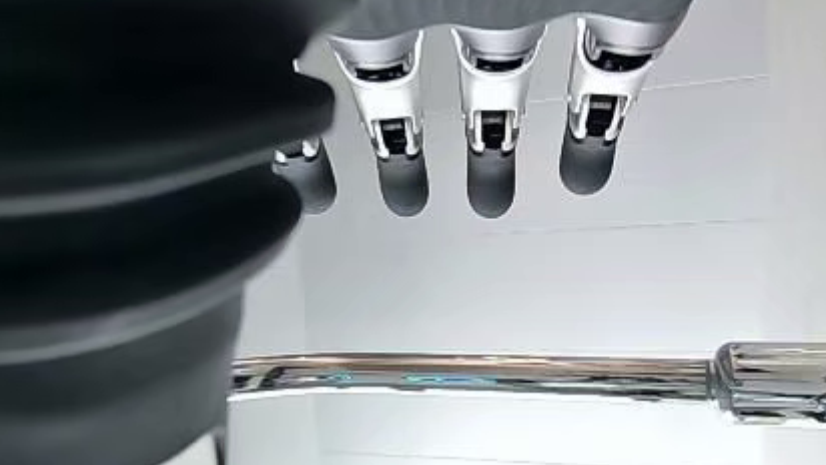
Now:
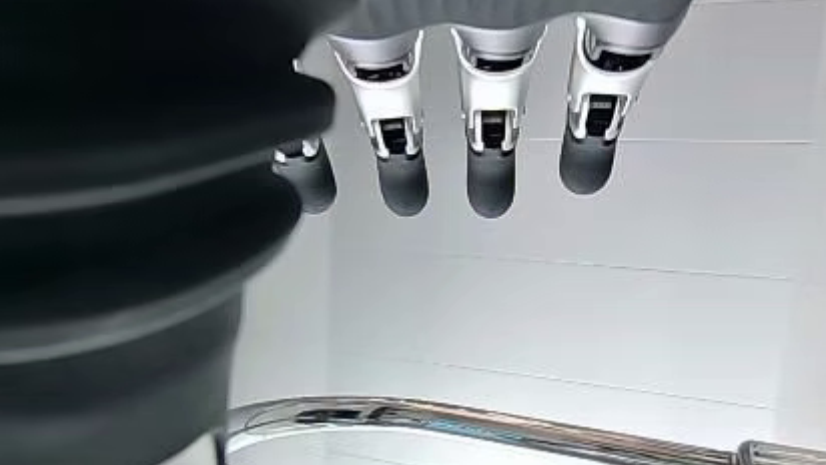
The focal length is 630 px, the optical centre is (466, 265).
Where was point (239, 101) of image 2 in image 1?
on the gripper
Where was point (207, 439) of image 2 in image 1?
on the gripper
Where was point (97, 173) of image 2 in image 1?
on the gripper
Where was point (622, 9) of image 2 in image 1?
on the gripper
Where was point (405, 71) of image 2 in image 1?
on the gripper
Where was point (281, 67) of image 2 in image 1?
on the gripper
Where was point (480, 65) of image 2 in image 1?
on the gripper
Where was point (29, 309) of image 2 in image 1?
on the gripper
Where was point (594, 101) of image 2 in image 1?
on the gripper
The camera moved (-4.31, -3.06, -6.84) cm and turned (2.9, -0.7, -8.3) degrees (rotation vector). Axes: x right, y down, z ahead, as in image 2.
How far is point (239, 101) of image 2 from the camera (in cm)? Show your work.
In image 1: it moves with the camera, so can't triangulate
Depth ≈ 5.6 cm
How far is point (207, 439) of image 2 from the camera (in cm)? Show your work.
In image 1: it moves with the camera, so can't triangulate
Depth ≈ 6.4 cm
